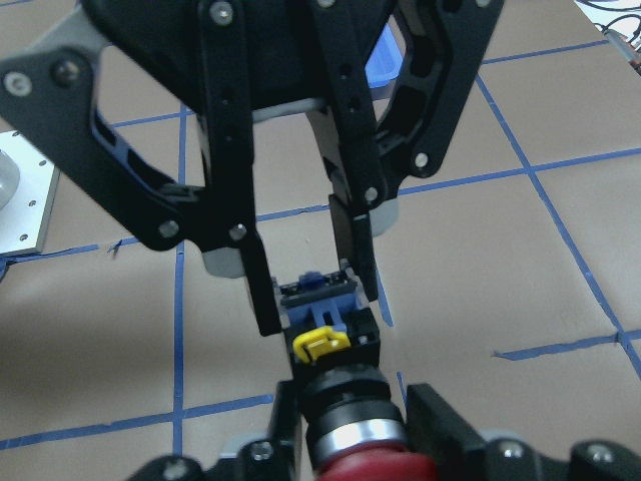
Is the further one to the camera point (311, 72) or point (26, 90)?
point (311, 72)

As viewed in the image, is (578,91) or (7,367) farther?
(578,91)

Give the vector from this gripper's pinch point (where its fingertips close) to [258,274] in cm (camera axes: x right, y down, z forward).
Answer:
(-3.4, -4.6, 0.4)

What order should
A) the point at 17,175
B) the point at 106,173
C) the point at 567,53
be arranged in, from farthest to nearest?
the point at 567,53
the point at 17,175
the point at 106,173

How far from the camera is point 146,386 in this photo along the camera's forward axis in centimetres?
50.8

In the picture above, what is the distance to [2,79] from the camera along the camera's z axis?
0.371 ft

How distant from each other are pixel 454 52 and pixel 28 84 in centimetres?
12.1

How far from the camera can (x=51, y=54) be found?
0.11 m

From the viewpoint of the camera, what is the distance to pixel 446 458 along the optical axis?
0.390 feet

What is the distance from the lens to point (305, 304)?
0.18 m

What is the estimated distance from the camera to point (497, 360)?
0.49 metres

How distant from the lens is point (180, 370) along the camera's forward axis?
1.687ft

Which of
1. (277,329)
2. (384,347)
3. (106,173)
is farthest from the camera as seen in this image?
(384,347)

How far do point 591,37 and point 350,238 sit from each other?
0.80 metres

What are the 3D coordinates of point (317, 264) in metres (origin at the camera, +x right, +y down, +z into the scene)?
(-0.005, 0.028, 0.571)

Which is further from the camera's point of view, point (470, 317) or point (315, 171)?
point (315, 171)

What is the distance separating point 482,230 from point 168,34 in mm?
517

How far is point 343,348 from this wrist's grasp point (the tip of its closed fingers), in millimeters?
21

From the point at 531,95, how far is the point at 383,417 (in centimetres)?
68.9

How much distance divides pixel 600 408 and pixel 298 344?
0.43 meters

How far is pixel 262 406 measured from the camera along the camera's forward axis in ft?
1.59

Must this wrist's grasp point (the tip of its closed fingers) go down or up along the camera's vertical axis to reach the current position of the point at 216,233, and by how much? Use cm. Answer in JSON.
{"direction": "up", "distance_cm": 6.0}

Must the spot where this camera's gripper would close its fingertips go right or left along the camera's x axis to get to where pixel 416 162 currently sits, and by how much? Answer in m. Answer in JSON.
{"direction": "right", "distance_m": 0.022}

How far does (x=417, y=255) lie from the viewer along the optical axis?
22.35 inches

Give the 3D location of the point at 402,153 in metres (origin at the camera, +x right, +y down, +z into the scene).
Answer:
(0.029, -0.031, 0.166)

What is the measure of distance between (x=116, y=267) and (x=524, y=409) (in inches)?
19.77

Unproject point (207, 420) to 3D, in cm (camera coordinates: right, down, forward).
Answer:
(-11.8, 18.5, 48.2)
